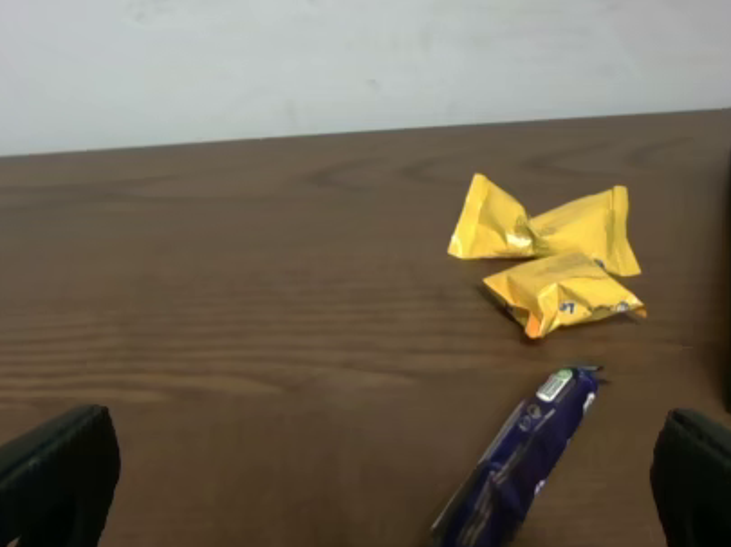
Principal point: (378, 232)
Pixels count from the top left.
Estimate the shiny blue plastic snack packet's position minus the fingertip point, component-wise along the camera axes x forward, y left, z up, in cm.
(12.1, -4.1, -7.0)
